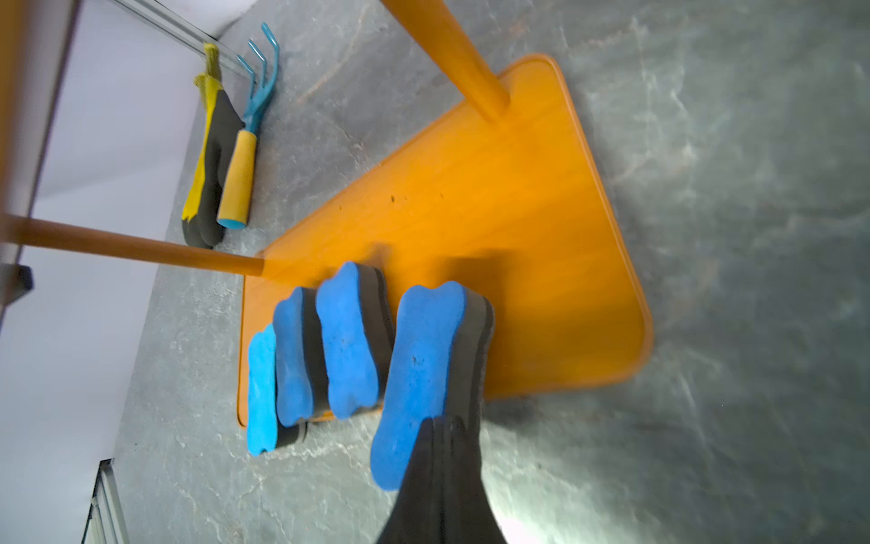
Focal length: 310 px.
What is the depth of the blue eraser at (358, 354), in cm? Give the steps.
Actual size ~ 6.9 cm
Endpoints: (346, 263), (366, 407)
Apparent size = sqrt((366 - 346)**2 + (407 - 263)**2) = 145 px
Distance from the camera = focal length * actual size / apparent size = 310 * 6.9 / 145 = 14.8 cm
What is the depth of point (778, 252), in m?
0.091
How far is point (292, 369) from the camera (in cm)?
17.6
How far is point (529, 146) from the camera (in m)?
0.140
